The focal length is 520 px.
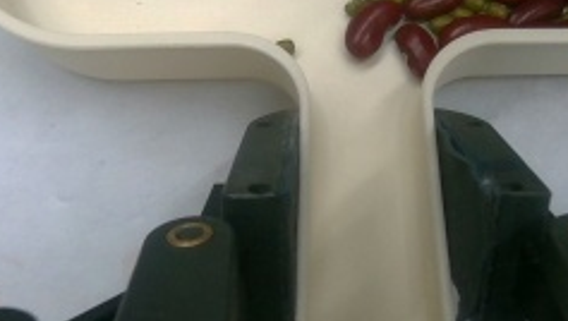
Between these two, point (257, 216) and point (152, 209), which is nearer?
point (257, 216)

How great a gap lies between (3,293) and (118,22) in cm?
6.5

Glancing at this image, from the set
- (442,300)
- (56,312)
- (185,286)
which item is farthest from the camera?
(56,312)

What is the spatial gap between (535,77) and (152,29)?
0.291ft

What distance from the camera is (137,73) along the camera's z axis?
0.110m

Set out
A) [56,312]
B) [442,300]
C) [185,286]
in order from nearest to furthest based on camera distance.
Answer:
[185,286]
[442,300]
[56,312]

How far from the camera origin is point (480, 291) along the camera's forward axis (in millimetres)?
71

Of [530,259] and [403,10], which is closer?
[530,259]

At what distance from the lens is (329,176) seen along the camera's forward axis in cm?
10.6

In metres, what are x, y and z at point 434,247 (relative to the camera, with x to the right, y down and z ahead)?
(0.028, 0.016, 0.094)

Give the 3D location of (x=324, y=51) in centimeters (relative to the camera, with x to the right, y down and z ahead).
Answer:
(0.9, -2.4, 11.7)

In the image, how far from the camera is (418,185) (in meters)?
0.102

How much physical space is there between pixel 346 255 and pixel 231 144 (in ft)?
0.126

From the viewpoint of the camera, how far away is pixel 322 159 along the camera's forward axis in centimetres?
10.7

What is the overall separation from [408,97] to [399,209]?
0.98 inches

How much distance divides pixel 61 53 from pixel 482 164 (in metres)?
0.079

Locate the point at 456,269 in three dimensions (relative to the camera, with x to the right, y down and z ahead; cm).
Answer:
(2.8, 1.8, 8.2)

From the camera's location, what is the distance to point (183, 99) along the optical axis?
0.126 meters

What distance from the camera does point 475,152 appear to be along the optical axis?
0.258ft

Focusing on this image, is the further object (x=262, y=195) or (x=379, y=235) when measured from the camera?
(x=379, y=235)

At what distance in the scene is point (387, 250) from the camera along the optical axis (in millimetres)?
100

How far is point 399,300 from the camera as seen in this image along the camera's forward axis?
9.6 centimetres
